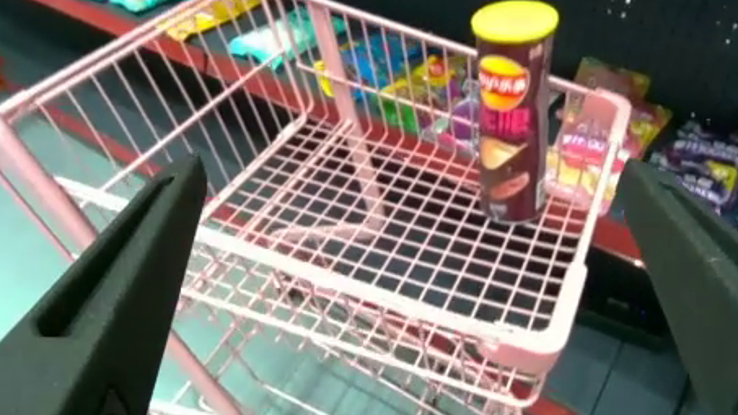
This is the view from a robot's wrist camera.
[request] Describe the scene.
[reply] A pale pink wire shopping cart stands beside a store shelf with red edges, holding colorful snack packages. A tall dark canister with a yellow lid stands upright in the cart's upper basket. Dark gripper fingers come into view at the left and right edges.
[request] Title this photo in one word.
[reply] Shopping
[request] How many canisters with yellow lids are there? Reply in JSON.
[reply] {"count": 1}
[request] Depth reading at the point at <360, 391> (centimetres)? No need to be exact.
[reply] Around 101 centimeters
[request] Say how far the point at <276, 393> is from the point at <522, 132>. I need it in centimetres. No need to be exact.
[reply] Around 75 centimeters
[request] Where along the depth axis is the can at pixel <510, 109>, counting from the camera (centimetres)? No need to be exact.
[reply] Around 45 centimeters
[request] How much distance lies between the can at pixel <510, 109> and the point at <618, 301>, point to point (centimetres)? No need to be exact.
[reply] Around 66 centimeters
